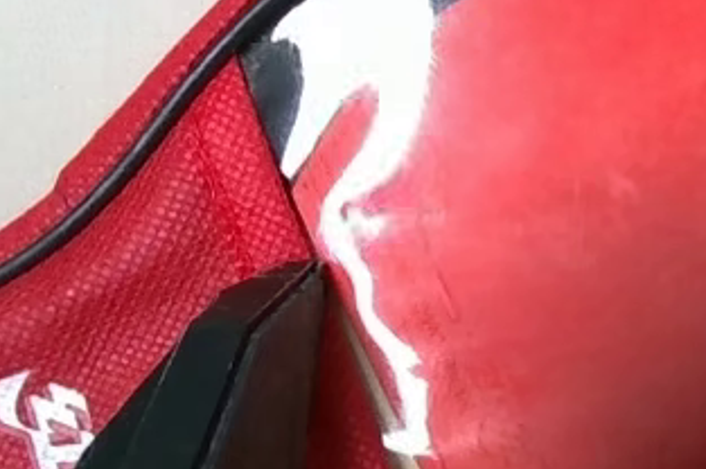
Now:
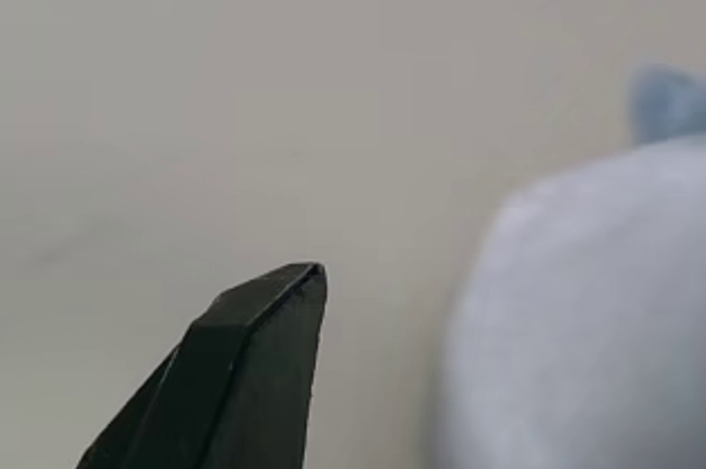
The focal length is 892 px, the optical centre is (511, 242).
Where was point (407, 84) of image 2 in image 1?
out of view
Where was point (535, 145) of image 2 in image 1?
out of view
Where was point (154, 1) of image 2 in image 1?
out of view
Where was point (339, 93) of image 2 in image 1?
out of view
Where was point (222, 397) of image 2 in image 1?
on the gripper
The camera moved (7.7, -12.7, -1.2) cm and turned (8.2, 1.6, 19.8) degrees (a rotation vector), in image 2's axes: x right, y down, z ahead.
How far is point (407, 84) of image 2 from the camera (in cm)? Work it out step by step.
Same point in image 1: out of view, so can't triangulate
Estimated depth: about 19.2 cm
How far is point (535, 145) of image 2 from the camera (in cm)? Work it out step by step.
Same point in image 1: out of view, so can't triangulate
Estimated depth: about 18.8 cm
